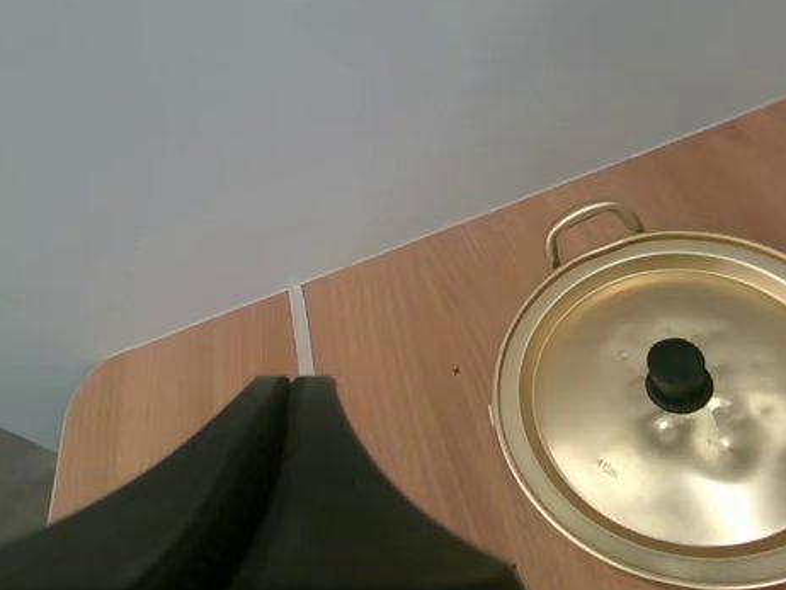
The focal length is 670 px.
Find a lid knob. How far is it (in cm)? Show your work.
Pixel: (679, 383)
Edges: (647, 375), (710, 375)
Size in pixels = 710 − 647 = 63 px
Real size ≈ 2.5 cm
Depth = focal length × real size ÷ size in pixels = 670 × 2.5 ÷ 63 = 26.6 cm
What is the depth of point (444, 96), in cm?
41.5
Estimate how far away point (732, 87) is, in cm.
44.4
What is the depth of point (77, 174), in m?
0.415
